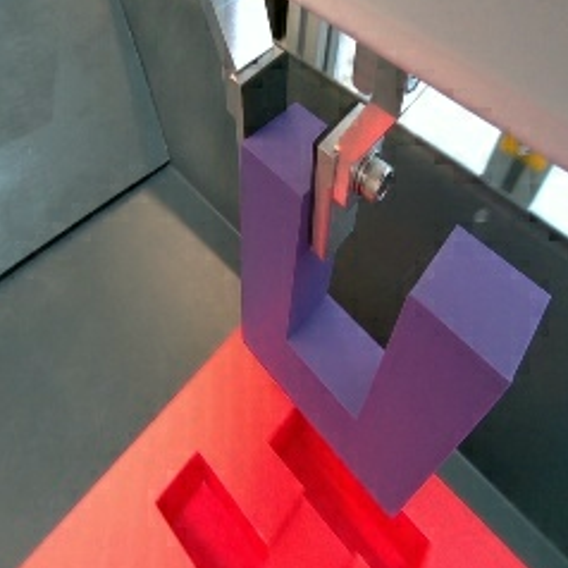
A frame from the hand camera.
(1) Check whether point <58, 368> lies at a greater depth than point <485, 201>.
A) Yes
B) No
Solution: A
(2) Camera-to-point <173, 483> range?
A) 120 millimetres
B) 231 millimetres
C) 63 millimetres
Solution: B
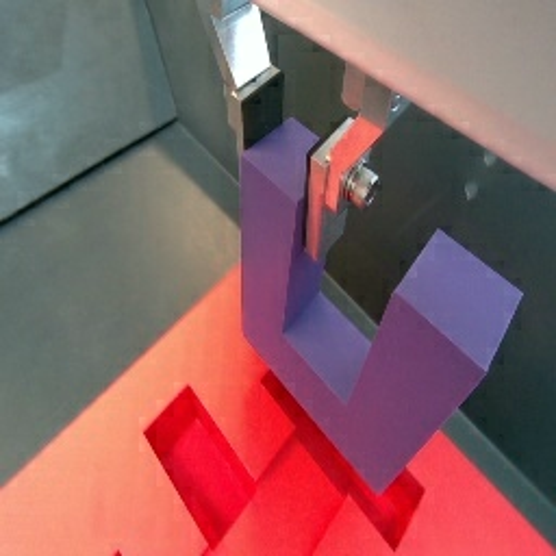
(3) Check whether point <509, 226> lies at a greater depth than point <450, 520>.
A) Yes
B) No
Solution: A
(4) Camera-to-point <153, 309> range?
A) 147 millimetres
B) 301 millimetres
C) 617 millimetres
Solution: B
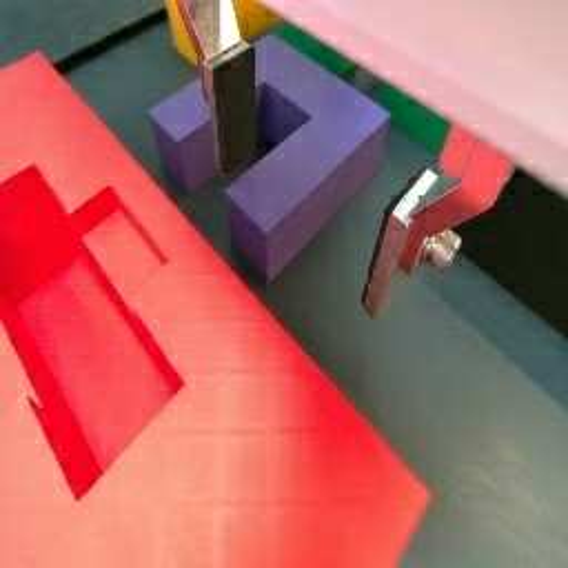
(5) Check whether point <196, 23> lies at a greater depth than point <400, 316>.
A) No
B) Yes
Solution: A
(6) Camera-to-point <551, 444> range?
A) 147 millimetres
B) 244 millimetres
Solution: A
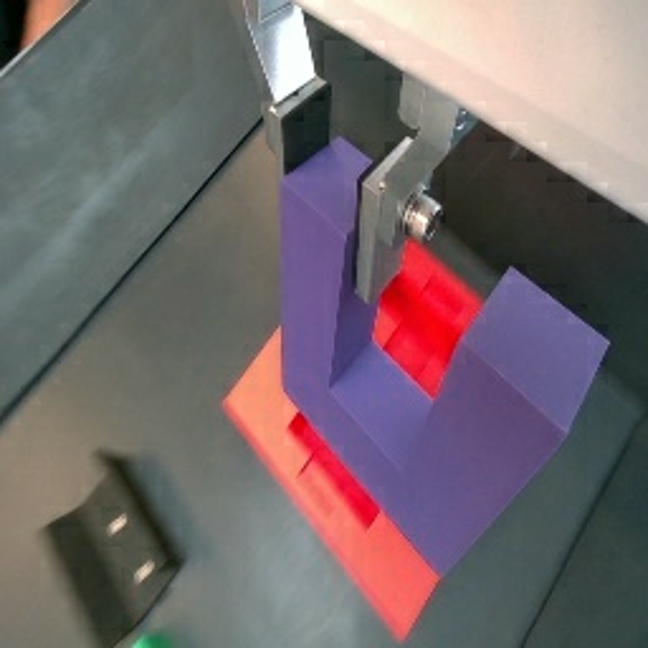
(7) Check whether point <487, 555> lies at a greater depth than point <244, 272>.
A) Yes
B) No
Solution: B
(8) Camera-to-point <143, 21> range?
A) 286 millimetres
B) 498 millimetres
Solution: B
